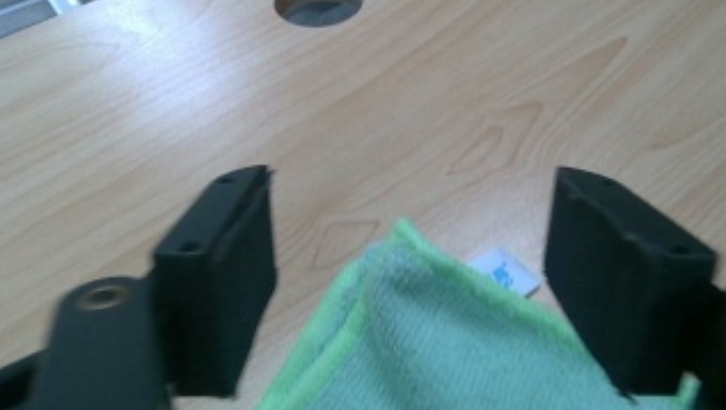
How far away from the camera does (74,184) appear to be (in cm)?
21.2

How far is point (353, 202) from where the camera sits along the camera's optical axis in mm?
201

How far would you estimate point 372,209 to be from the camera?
19.8 centimetres

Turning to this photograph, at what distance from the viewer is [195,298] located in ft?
0.249

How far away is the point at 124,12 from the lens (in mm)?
280

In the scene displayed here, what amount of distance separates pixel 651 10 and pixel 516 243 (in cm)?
17.6

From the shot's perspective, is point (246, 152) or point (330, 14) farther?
point (330, 14)

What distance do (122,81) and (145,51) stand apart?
2.3 centimetres

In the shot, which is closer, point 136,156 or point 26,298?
point 26,298

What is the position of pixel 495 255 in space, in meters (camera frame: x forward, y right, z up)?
(0.185, 0.050, -0.019)

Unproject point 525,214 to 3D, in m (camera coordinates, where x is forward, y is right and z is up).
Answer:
(0.195, 0.064, -0.004)

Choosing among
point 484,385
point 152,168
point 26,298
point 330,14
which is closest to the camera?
point 484,385

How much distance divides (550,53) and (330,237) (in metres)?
0.150

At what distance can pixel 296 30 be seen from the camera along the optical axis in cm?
26.4

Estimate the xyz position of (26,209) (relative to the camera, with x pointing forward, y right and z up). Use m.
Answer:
(0.205, -0.136, -0.002)

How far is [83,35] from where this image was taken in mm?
269

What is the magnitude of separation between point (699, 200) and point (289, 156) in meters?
0.170

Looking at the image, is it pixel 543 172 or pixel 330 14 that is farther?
pixel 330 14

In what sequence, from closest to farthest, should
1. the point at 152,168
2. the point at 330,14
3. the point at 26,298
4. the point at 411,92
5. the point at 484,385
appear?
1. the point at 484,385
2. the point at 26,298
3. the point at 152,168
4. the point at 411,92
5. the point at 330,14

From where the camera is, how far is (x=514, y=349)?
0.539ft

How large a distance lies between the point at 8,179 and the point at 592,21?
29.0 cm

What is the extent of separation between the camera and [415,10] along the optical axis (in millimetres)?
271

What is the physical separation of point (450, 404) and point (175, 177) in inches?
5.58
